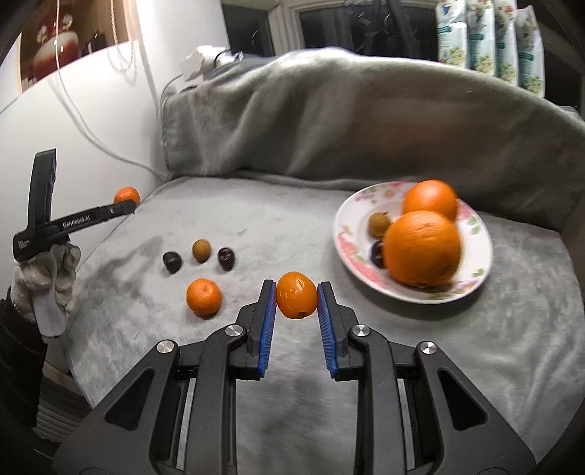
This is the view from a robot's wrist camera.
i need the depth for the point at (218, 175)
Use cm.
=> Approx. 43.8 centimetres.
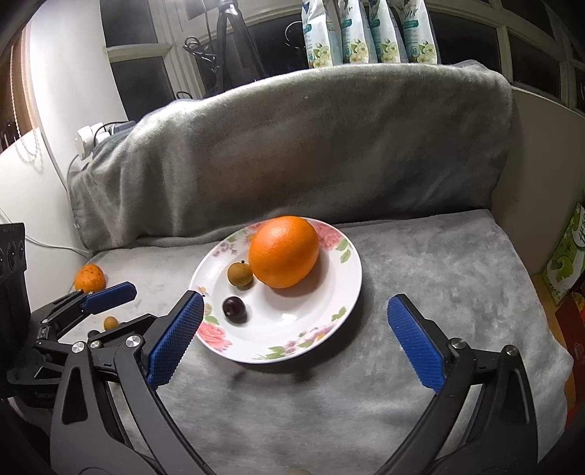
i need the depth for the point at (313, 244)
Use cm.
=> Approx. 21.5 centimetres.
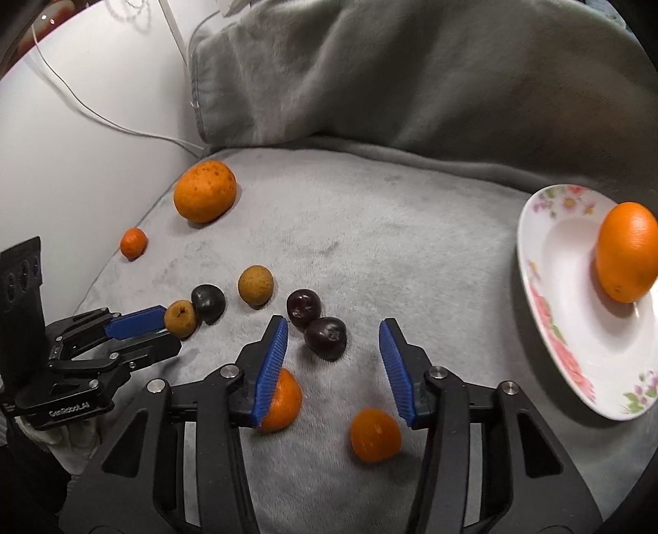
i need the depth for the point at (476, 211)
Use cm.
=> Approx. 17.4 centimetres.
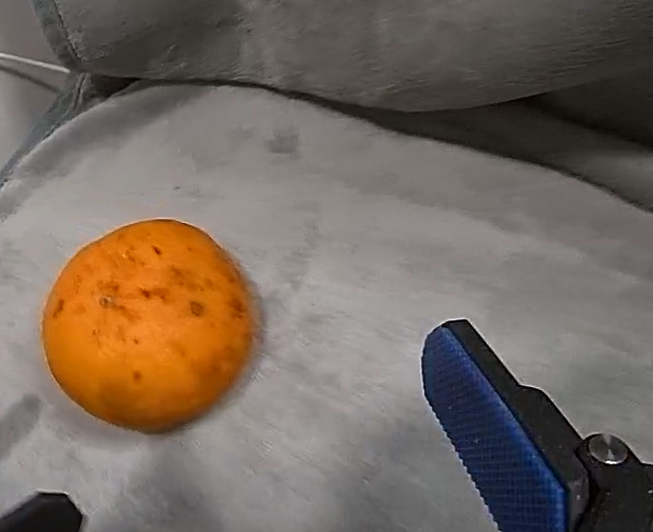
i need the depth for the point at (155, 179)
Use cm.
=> Approx. 25.3 centimetres.
